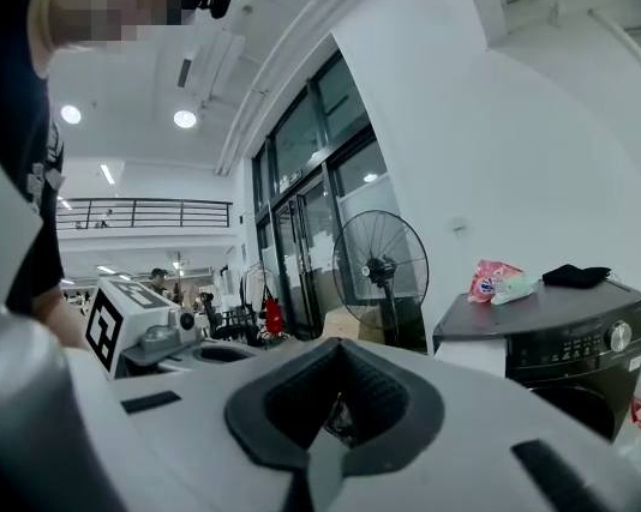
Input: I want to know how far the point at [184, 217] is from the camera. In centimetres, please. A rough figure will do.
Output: 399 cm
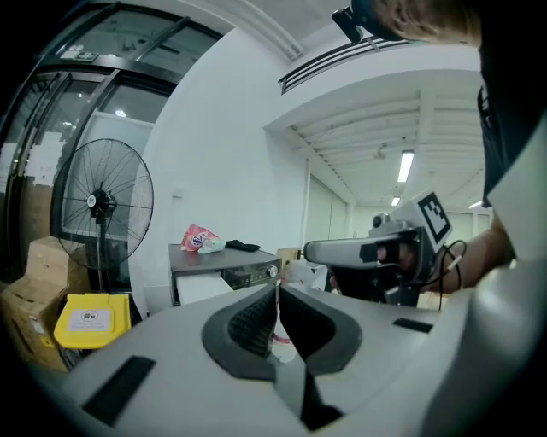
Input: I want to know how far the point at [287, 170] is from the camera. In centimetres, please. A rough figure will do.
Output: 201 cm
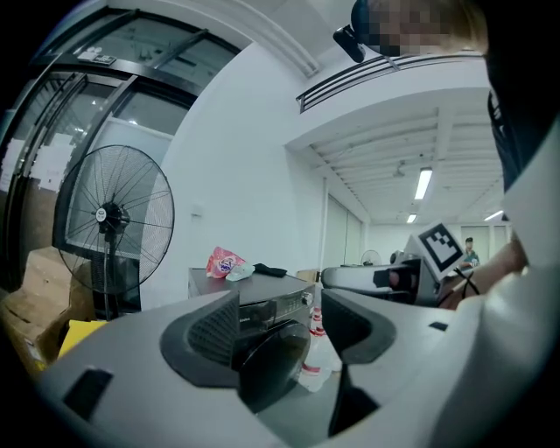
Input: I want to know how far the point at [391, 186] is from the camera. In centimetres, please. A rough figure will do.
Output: 245 cm
